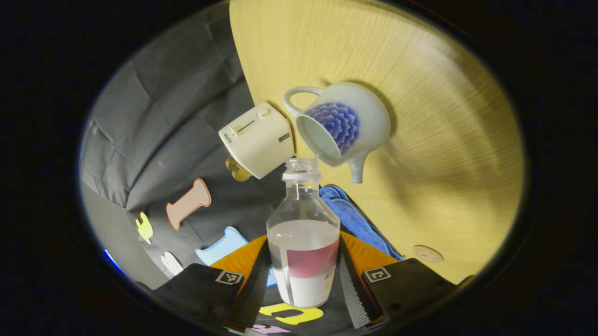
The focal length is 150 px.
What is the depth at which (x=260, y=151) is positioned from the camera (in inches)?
14.11

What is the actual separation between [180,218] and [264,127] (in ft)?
2.165

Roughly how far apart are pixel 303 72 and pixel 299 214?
0.207 metres

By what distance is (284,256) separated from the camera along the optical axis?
10.1cm

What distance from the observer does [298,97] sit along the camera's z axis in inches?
9.04

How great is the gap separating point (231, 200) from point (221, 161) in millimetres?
197

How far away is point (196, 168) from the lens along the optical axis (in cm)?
58.0

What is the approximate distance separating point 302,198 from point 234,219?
51.7cm

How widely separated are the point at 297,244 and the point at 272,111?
1.101 ft

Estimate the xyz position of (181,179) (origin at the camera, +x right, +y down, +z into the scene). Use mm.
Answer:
(-591, 54, 567)

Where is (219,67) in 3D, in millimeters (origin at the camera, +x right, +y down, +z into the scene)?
(-329, -473, 401)

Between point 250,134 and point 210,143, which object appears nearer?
point 250,134

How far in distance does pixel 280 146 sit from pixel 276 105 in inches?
5.01

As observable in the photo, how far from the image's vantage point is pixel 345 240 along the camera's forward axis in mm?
121

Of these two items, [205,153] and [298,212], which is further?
[205,153]

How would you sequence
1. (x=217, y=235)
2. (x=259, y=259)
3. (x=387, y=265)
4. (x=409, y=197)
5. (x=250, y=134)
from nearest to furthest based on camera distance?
(x=387, y=265)
(x=259, y=259)
(x=409, y=197)
(x=250, y=134)
(x=217, y=235)

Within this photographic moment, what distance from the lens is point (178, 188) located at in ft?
1.826

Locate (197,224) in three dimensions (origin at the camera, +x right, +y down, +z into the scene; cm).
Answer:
(-46.5, 28.0, 51.2)

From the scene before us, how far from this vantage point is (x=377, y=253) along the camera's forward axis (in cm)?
9.0

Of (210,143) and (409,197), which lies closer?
(409,197)

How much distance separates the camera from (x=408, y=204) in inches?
7.28

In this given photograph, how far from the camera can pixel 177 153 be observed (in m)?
0.572

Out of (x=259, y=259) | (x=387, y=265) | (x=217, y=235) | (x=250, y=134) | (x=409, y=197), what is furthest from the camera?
(x=217, y=235)
